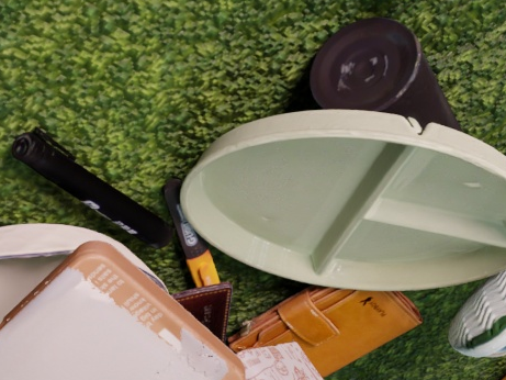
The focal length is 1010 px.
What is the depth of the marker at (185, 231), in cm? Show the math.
Edges: (167, 179), (208, 285)
True size across the line of sight ≈ 7.8 cm
Apparent size = √((208 - 167)² + (285 - 179)²) = 114 px
Distance = focal length · true size / apparent size = 1010 · 7.8 / 114 = 69.1 cm
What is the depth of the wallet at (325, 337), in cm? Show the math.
Edges: (228, 341), (421, 319)
True size across the line of sight ≈ 15.5 cm
Apparent size = √((421 - 228)² + (341 - 319)²) = 194 px
Distance = focal length · true size / apparent size = 1010 · 15.5 / 194 = 80.7 cm
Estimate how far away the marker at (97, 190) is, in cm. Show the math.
Edges: (16, 136), (171, 239)
True size across the line of sight ≈ 11.5 cm
Apparent size = √((171 - 16)² + (239 - 136)²) = 186 px
Distance = focal length · true size / apparent size = 1010 · 11.5 / 186 = 62.4 cm
